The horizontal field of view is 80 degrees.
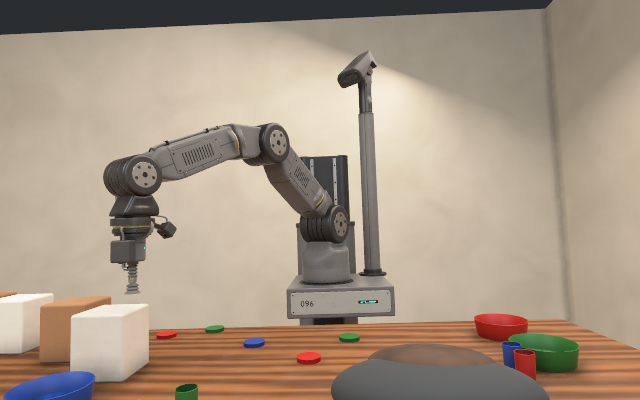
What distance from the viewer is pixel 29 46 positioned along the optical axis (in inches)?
95.94

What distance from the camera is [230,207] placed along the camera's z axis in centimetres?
232.6

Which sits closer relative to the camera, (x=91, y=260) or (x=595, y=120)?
(x=595, y=120)

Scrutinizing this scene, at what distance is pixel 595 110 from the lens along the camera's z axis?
194.8cm

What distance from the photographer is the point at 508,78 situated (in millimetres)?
2335

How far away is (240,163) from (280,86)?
1.783ft

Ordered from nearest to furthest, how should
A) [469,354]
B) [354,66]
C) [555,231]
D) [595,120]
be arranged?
[469,354] → [354,66] → [595,120] → [555,231]

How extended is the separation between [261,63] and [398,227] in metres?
1.331

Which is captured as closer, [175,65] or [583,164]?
[583,164]

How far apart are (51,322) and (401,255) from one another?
6.076 feet

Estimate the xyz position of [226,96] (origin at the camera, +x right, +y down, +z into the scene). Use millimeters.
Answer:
(-587, -649, 2377)

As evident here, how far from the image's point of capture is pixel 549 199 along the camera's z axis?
2276mm

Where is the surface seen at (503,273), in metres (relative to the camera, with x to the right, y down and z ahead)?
(1.091, 0.437, 2.253)

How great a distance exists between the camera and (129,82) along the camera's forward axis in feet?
7.878

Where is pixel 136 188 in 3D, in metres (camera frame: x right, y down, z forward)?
(-0.301, -0.019, 0.622)

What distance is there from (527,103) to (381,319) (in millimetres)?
1587

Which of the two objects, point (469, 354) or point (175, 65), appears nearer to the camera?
point (469, 354)

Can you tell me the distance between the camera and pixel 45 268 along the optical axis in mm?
2332

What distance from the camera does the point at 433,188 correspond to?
2.300 m

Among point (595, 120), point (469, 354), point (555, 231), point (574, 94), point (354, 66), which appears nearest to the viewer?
point (469, 354)

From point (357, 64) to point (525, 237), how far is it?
1.657 metres

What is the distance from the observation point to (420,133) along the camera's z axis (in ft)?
7.631

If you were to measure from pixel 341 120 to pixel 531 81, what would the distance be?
3.907 ft
